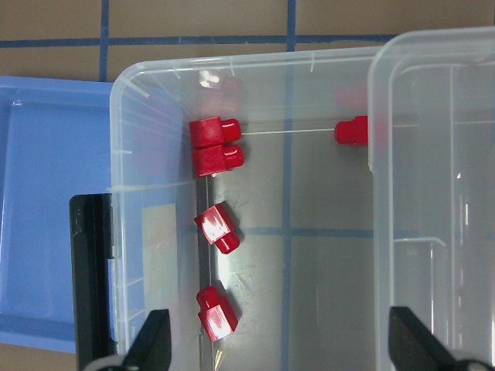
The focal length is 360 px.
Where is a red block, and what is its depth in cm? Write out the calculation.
Position in the image: (219, 320)
Edge pixels: (203, 289), (226, 334)
Apparent size = √((226 - 203)² + (334 - 289)²) = 51 px
True size ≈ 5.8 cm
Distance from the camera = focal length · true size / apparent size = 360 · 5.8 / 51 = 40.9 cm
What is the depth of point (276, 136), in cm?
43.7
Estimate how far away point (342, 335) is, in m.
0.434
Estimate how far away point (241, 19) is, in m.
0.443
